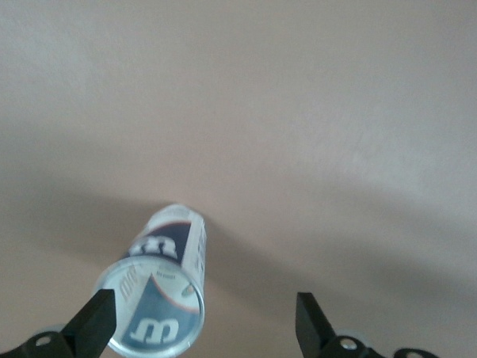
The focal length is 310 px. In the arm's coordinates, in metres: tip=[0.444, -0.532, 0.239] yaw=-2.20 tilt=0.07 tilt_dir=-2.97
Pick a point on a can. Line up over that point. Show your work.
Can: at (173, 268)
Where the gripper would land: (209, 215)
Offset right in the image: about -0.026 m
Offset up in the image: about 0.000 m
Image right, in the arm's axes = (cos(yaw), sin(yaw)) = (cos(-2.20), sin(-2.20)) = (-0.589, -0.808)
Image up, in the arm's axes = (-sin(yaw), cos(yaw)) = (0.808, -0.589)
Move = offset right * image right + offset up * image up = -0.026 * (-0.589, -0.808) + 0.000 * (0.808, -0.589) = (0.015, 0.021) m
New position = tip + move = (0.444, -0.532) + (0.015, 0.021) = (0.459, -0.511) m
Distance to move = sqrt(0.015^2 + 0.021^2) = 0.026 m
Already lined up (within 0.02 m)? 0.026 >= 0.02, so no
